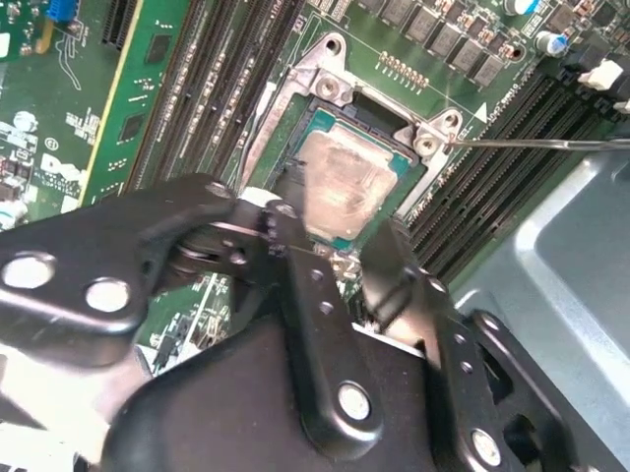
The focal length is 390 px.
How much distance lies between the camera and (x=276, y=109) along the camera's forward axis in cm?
15.3

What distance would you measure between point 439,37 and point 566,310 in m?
0.114

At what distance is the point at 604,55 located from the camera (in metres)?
0.132

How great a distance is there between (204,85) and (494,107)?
114mm

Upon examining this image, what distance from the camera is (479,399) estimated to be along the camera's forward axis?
0.250ft

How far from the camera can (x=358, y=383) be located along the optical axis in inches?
2.55

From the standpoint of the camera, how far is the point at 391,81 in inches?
5.85

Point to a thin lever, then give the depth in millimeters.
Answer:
(532, 143), 122 millimeters

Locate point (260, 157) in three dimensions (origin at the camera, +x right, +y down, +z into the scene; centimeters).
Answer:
(-2.2, -3.2, 16.3)

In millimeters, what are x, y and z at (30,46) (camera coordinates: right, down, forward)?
(-90, -60, 123)

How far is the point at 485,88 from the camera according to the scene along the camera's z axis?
0.151m

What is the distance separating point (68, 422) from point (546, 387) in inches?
3.94

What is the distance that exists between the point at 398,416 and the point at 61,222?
0.070 m

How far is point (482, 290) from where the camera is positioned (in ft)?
0.636

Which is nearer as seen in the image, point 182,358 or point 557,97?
point 557,97

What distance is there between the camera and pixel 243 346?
0.223ft

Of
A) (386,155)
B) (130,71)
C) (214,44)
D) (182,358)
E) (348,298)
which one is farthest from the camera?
(182,358)

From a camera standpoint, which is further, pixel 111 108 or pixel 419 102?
pixel 419 102
